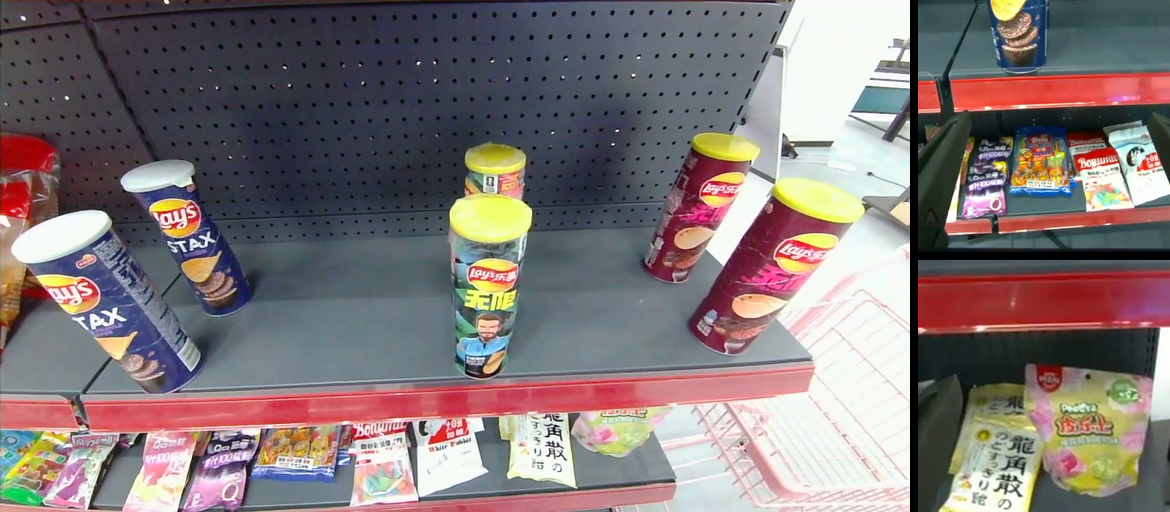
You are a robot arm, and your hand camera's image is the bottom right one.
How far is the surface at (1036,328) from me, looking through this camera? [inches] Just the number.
12.5
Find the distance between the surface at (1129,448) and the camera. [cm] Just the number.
56.3
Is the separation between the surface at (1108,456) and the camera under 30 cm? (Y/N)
N
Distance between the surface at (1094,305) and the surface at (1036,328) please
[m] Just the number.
0.046
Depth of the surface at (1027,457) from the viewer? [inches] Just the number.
25.9
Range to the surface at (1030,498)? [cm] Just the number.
62.1
